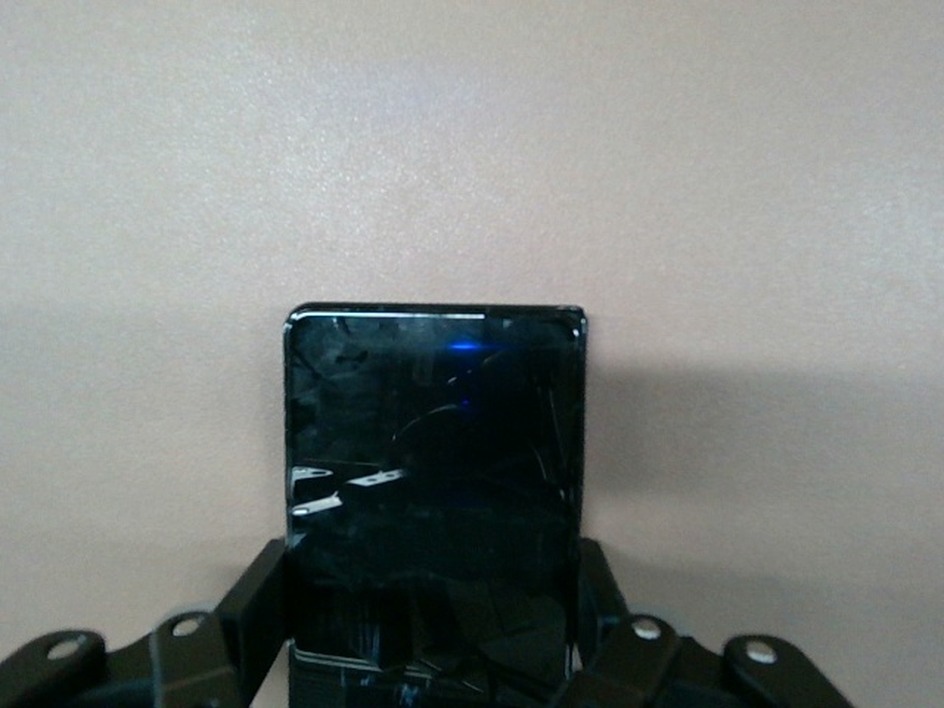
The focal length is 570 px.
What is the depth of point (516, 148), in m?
0.141
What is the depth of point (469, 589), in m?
0.142
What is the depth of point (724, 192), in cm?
14.0
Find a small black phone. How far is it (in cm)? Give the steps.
Pixel: (434, 416)
Endpoints: (286, 505), (580, 505)
Size in pixels = 580 - 286 = 294 px
True size ≈ 7.3 cm
Depth = focal length * true size / size in pixels = 570 * 7.3 / 294 = 14.2 cm
